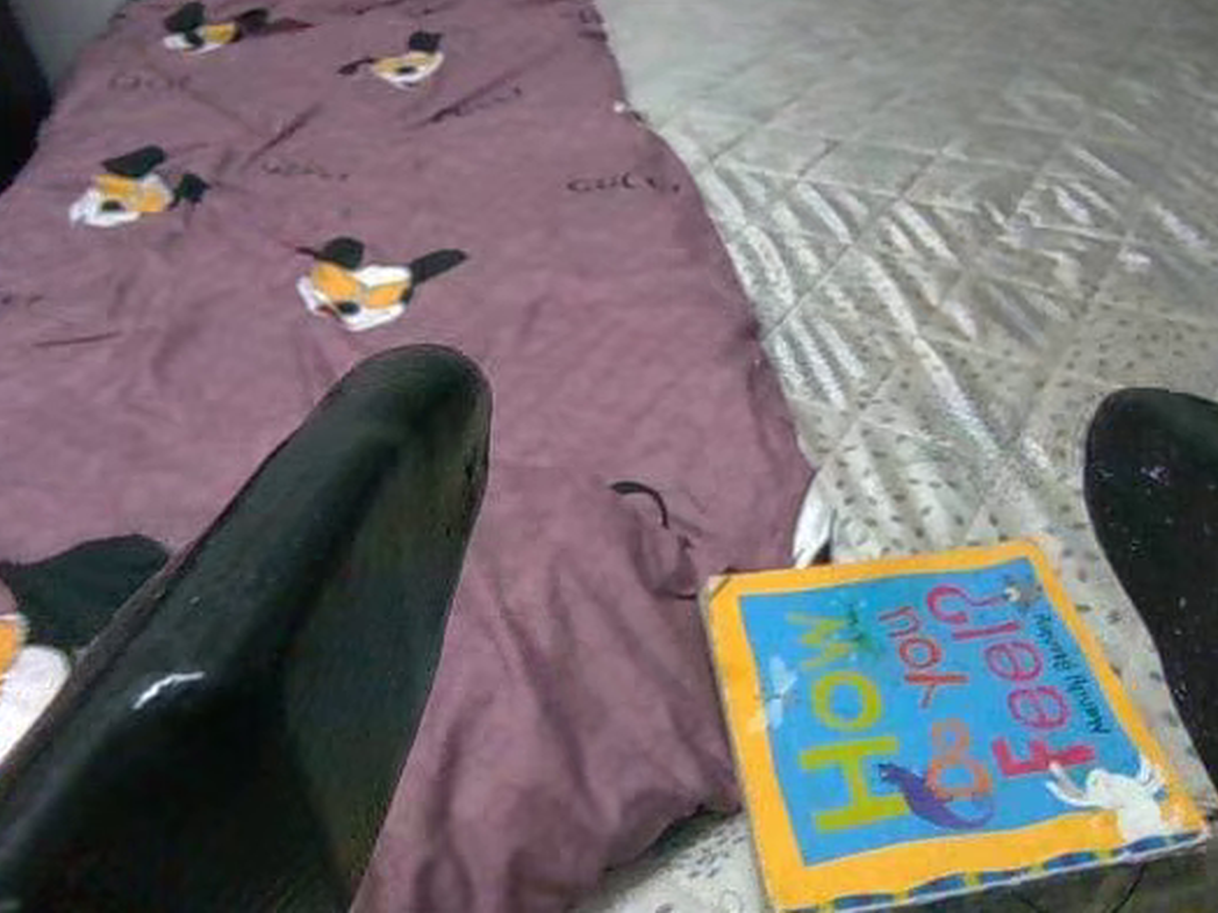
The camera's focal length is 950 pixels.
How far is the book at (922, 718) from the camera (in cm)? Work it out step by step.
True size ≈ 18.7 cm
Edge pixels: (735, 756), (1118, 680)
Size in pixels = √((1118 - 735)² + (756 - 680)²) = 390 px
Depth = focal length · true size / size in pixels = 950 · 18.7 / 390 = 45.6 cm
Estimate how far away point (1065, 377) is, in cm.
63.5
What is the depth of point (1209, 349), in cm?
65.0
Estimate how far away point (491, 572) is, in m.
0.433
